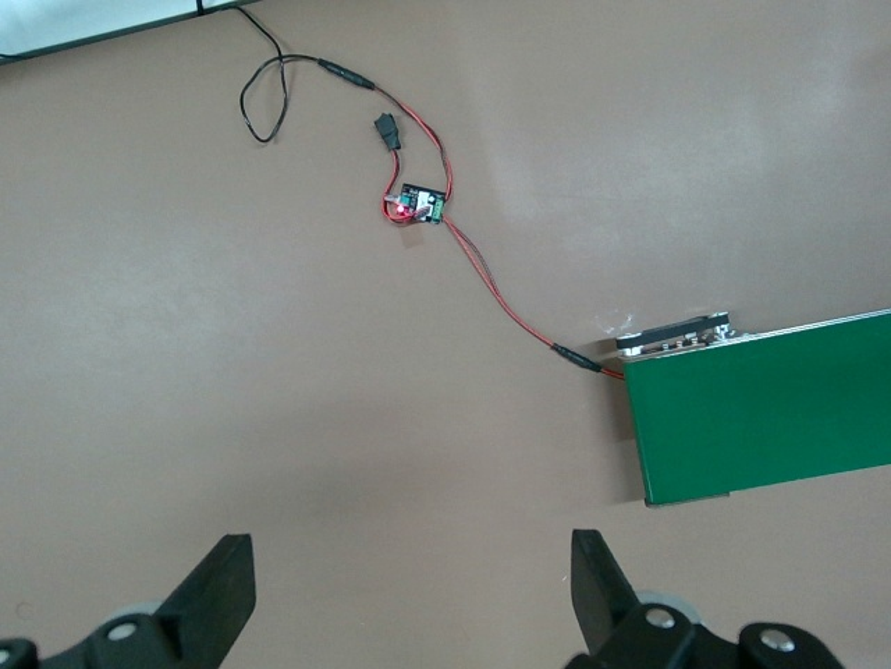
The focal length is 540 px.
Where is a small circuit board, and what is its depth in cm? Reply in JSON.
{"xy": [422, 201], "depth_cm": 59.0}
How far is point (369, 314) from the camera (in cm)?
61.7
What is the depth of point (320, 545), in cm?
64.9
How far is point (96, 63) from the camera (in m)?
0.608
